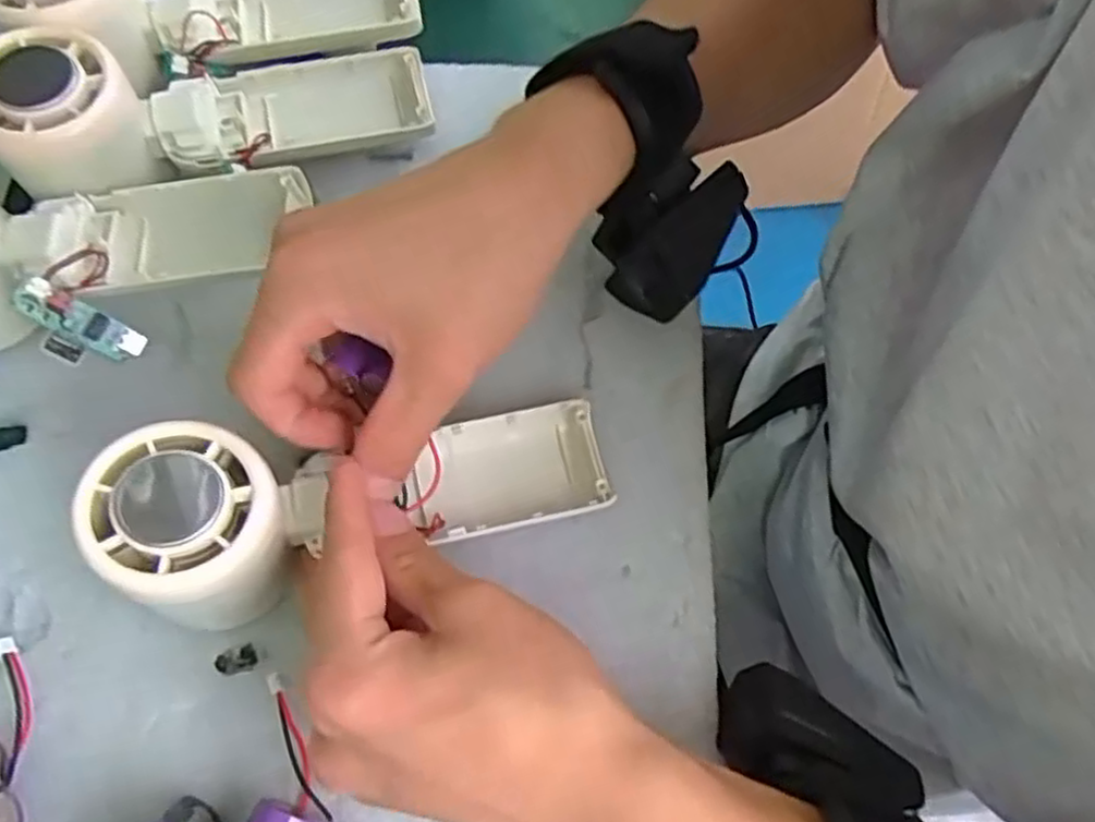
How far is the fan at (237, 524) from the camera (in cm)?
26.5
